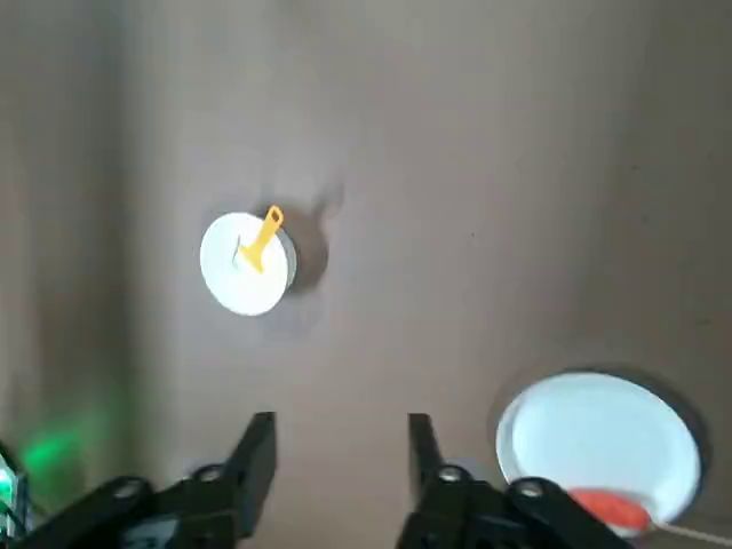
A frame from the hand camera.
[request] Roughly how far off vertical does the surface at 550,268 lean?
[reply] ~90 deg
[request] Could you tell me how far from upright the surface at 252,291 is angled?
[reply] ~77 deg
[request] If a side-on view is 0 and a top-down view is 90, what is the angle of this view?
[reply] ~66 deg
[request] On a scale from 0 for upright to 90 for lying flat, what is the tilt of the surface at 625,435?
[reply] ~88 deg
